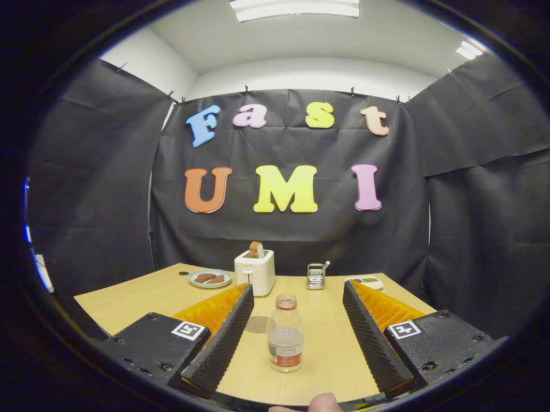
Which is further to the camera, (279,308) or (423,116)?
(423,116)

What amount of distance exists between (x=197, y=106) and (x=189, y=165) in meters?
0.689

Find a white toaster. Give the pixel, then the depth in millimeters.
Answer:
(255, 272), 613 millimeters

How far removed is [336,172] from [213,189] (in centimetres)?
73.2

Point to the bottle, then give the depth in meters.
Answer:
(285,334), 0.217 meters

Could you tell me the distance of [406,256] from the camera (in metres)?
0.839

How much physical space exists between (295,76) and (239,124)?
783 mm

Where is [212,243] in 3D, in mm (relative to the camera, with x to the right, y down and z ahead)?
(-371, 245, 1037)

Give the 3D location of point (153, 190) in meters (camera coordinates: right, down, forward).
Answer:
(-0.886, -0.138, 1.156)

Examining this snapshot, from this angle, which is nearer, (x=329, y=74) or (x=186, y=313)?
(x=186, y=313)

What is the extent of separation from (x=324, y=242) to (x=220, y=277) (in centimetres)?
55.7

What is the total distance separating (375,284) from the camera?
0.596 m

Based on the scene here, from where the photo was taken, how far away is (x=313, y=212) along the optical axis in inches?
38.55

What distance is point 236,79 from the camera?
1.384m

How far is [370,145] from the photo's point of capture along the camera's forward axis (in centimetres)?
99.9

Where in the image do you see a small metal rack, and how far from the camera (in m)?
(317, 277), 0.682 m

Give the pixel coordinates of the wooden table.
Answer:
(143, 297)

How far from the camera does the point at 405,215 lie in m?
0.882

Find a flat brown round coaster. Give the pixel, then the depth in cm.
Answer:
(256, 324), 41.8 cm

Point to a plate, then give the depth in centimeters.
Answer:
(209, 278), 75.5 centimeters

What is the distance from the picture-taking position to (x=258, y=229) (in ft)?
3.304

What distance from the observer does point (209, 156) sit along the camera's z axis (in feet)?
3.864

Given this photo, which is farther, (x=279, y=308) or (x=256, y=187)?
(x=256, y=187)
